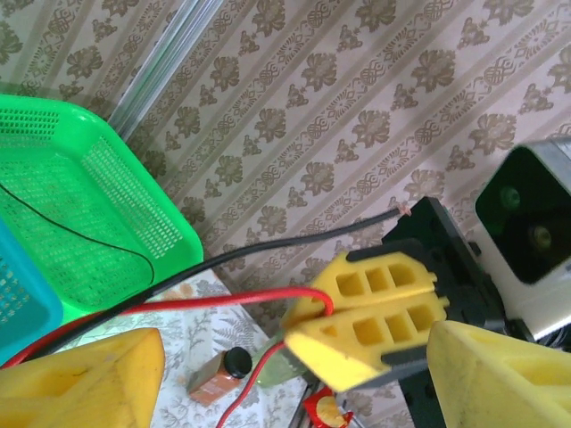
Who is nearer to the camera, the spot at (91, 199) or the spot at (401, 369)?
spot at (401, 369)
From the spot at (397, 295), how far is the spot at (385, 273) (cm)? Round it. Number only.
1
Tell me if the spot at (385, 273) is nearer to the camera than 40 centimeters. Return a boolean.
True
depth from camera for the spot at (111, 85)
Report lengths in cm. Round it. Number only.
70
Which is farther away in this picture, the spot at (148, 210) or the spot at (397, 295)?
spot at (148, 210)
